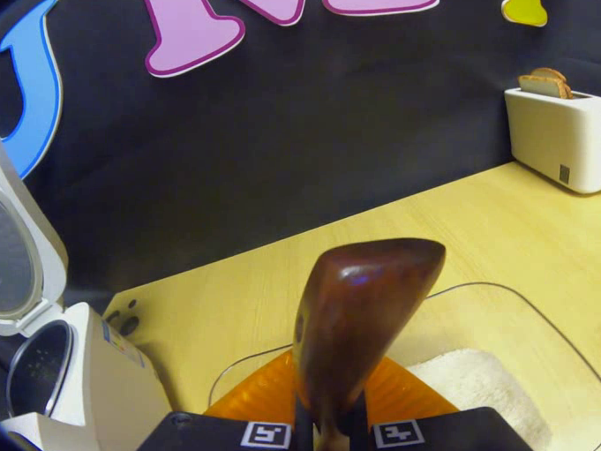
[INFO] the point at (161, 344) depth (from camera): 35.9cm
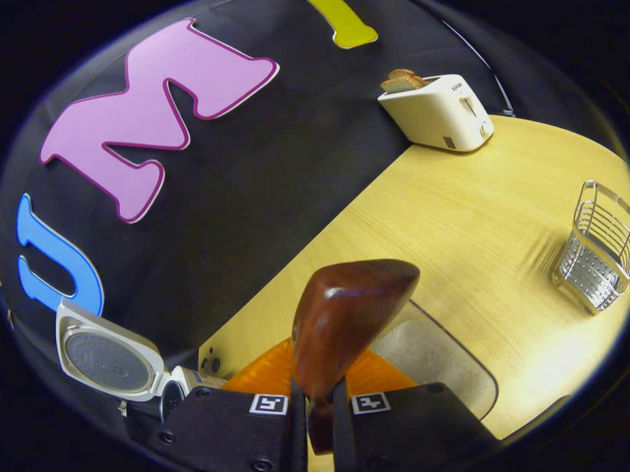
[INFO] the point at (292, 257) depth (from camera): 49.4cm
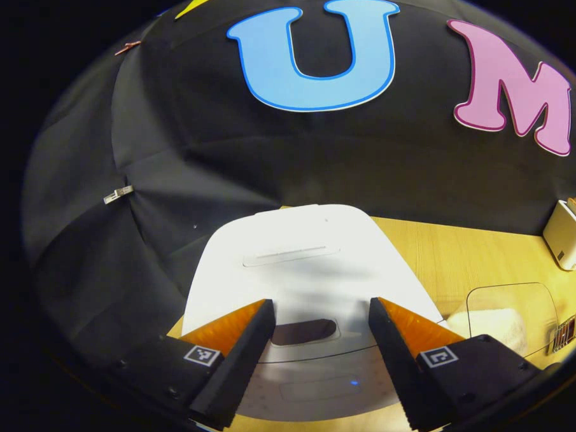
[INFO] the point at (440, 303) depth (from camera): 27.6cm
